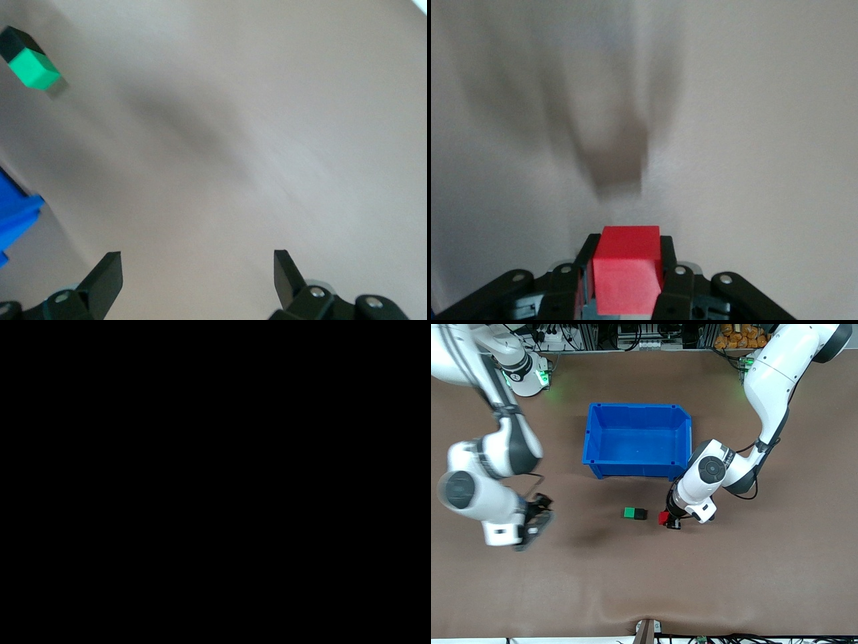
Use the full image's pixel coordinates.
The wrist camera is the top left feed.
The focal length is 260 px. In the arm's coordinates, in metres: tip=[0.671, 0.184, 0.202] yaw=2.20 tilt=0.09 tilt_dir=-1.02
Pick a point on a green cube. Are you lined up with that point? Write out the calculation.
Green cube: pixel (34, 70)
Where the gripper would land: (218, 187)
Error right in the image ≈ -0.234 m
Error up in the image ≈ 0.160 m
Image right, in the arm's axes = (cos(yaw), sin(yaw)) = (cos(2.20), sin(2.20)) = (-0.589, 0.808)
Image up, in the arm's axes = (-sin(yaw), cos(yaw)) = (-0.808, -0.589)
Move = error right * image right + error up * image up = -0.234 * (-0.589, 0.808) + 0.160 * (-0.808, -0.589) = (0.009, -0.283) m
New position = tip + move = (0.671, 0.184) + (0.009, -0.283) = (0.680, -0.099) m
Distance to move = sqrt(0.009^2 + (-0.283)^2) = 0.283 m
Lined up (within 0.02 m)? 0.283 >= 0.02, so no
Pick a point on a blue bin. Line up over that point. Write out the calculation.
Blue bin: pixel (15, 216)
Where the gripper would land: (218, 187)
Error right in the image ≈ -0.264 m
Error up in the image ≈ -0.030 m
Image right, in the arm's axes = (cos(yaw), sin(yaw)) = (cos(2.20), sin(2.20)) = (-0.589, 0.808)
Image up, in the arm's axes = (-sin(yaw), cos(yaw)) = (-0.808, -0.589)
Move = error right * image right + error up * image up = -0.264 * (-0.589, 0.808) + (-0.030) * (-0.808, -0.589) = (0.180, -0.196) m
New position = tip + move = (0.671, 0.184) + (0.180, -0.196) = (0.851, -0.012) m
Distance to move = sqrt(0.180^2 + (-0.196)^2) = 0.266 m
Lined up before moving (within 0.02 m)? 0.266 >= 0.02, so no
